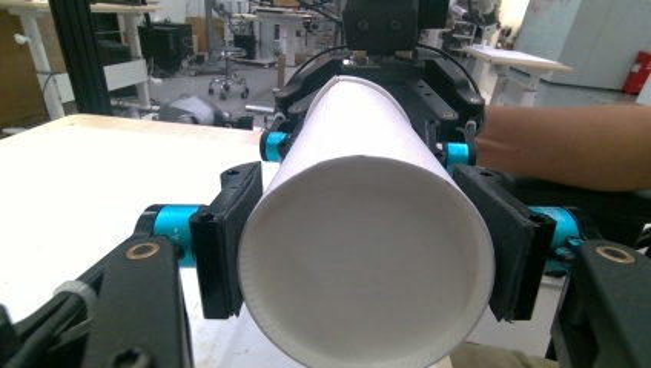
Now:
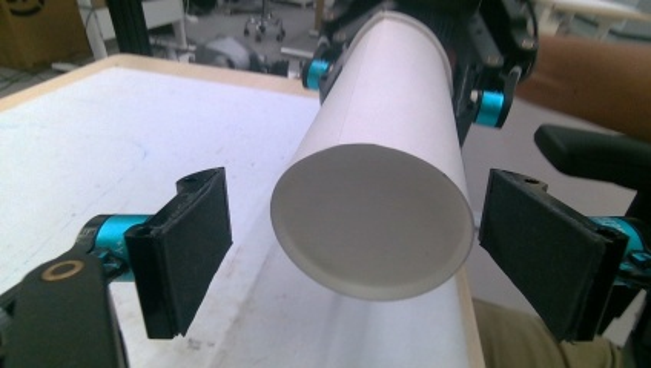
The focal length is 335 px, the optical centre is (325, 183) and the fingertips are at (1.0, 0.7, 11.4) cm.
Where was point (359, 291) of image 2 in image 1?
[305, 306]
